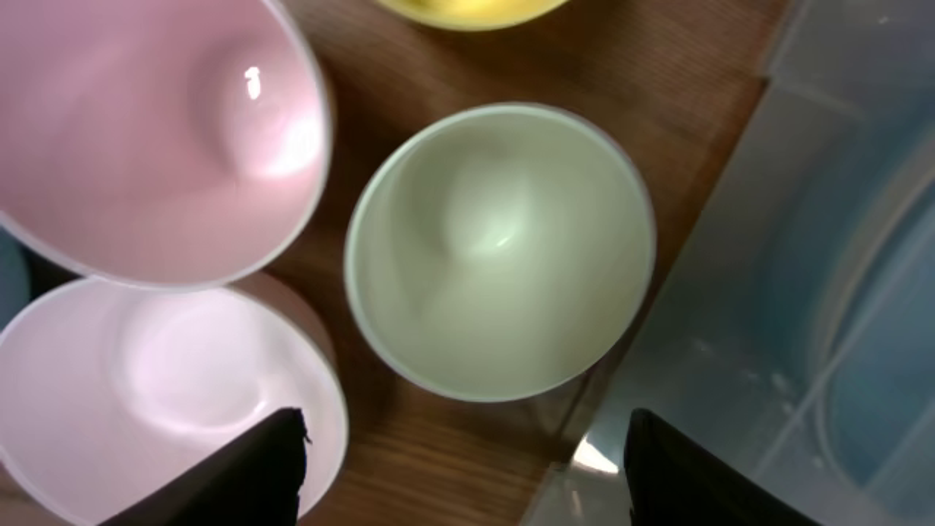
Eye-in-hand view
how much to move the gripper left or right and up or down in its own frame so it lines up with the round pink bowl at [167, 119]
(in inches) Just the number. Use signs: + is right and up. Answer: (-4.1, 1.8)
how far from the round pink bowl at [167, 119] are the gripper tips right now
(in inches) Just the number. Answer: 5.9
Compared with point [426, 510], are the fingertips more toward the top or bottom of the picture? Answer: top
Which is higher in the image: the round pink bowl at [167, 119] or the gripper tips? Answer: the round pink bowl at [167, 119]
